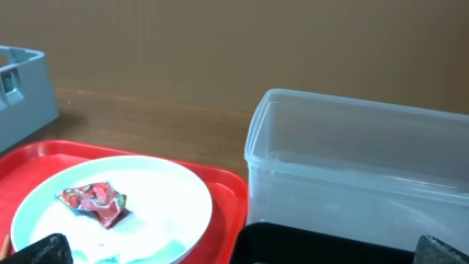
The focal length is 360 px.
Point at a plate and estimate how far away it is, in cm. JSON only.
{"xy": [159, 232], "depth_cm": 34.8}
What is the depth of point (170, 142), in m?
0.519
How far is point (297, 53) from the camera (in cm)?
58.2
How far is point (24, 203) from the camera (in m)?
0.344
